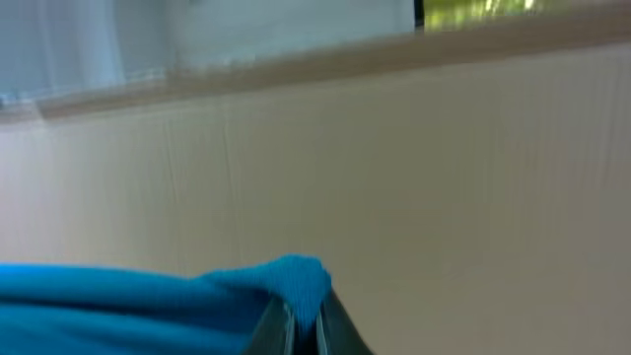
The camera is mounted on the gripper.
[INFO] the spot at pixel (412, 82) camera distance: 0.277 m
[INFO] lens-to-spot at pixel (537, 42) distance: 0.238 m
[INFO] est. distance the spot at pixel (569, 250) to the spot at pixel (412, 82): 0.186 m
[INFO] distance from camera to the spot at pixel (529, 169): 0.255 m
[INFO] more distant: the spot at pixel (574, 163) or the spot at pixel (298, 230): the spot at pixel (298, 230)
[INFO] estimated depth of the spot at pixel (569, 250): 0.253 m
